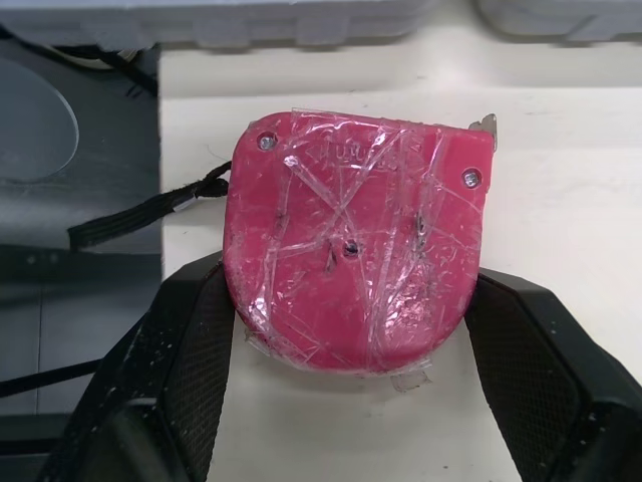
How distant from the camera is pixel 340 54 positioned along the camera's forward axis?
4.39 inches

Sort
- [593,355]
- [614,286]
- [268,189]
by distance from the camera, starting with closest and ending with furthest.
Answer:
[593,355] → [268,189] → [614,286]

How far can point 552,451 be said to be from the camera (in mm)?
64

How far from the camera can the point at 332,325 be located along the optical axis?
0.082m

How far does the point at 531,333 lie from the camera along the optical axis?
6.9cm

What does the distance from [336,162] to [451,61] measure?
57 mm

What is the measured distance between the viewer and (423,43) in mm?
114

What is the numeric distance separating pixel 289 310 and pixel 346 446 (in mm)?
44

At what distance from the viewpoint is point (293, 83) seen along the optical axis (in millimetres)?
110

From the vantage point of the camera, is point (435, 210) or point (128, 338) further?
point (435, 210)

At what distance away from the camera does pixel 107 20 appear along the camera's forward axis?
90 millimetres

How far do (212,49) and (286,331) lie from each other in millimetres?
82

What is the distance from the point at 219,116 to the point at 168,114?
0.046ft

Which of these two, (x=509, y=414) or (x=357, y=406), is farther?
(x=357, y=406)

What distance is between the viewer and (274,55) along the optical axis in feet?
0.362

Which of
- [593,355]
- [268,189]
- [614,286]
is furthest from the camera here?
[614,286]

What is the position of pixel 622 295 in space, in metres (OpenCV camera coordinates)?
(0.085, 0.014, 0.109)

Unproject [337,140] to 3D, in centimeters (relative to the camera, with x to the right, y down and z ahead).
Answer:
(0.4, -2.3, 8.6)

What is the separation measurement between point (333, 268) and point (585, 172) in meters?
0.084

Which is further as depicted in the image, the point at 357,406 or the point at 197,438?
the point at 357,406

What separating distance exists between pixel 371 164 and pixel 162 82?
66mm

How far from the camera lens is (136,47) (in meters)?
0.103

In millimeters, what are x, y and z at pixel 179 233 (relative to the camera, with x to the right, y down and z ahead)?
(-37, -3, 103)
